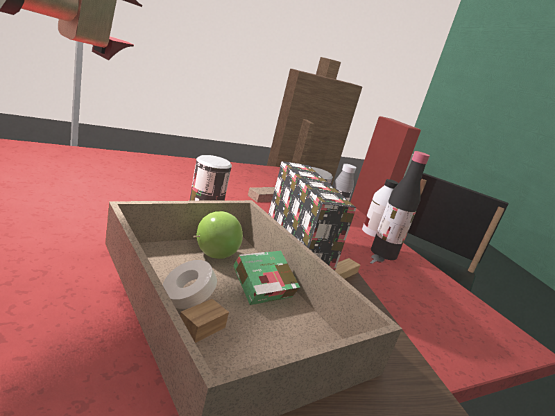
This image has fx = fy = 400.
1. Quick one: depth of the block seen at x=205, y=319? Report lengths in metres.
Looking through the camera, the block seen at x=205, y=319 is about 0.484m away.
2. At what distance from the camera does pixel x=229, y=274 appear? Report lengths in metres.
The camera is separated from pixel x=229, y=274 by 0.637m.
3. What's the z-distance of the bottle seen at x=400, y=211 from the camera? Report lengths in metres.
From the viewpoint of this photo, the bottle seen at x=400, y=211 is 0.806m away.
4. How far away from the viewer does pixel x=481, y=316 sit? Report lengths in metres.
The range from the camera to pixel x=481, y=316 is 0.716m.
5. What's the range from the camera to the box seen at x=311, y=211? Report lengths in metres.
The camera is separated from the box seen at x=311, y=211 by 0.634m.
